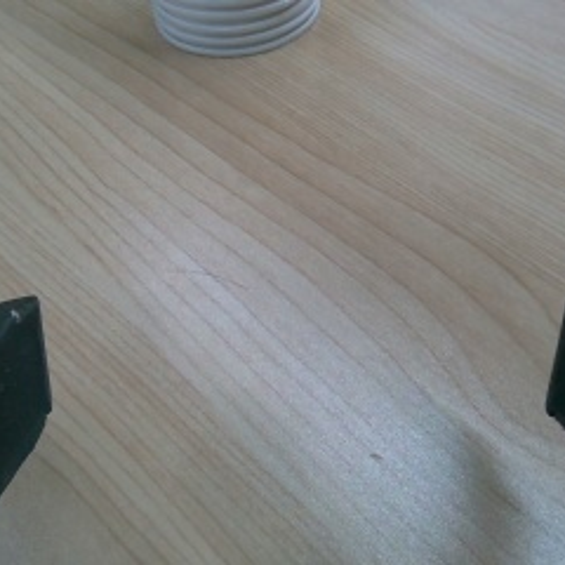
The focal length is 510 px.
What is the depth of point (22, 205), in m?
0.171
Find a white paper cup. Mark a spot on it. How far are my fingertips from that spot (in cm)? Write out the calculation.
Where the fingertips would meet: at (291, 311), depth ~ 11.2 cm
White paper cup: at (215, 29), depth ~ 19.7 cm
Forward = object depth - fingertip depth = 19.7 - 11.2 = 8.5 cm
Right of the fingertips ~ -2.3 cm
Down from the fingertips ~ -10.4 cm
Distance = sqrt(forward**2 + right**2 + down**2) = sqrt(8.5**2 + (-2.3)**2 + (-10.4)**2) = 13.6 cm
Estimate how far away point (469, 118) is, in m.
0.176
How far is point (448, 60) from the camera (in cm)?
19.5
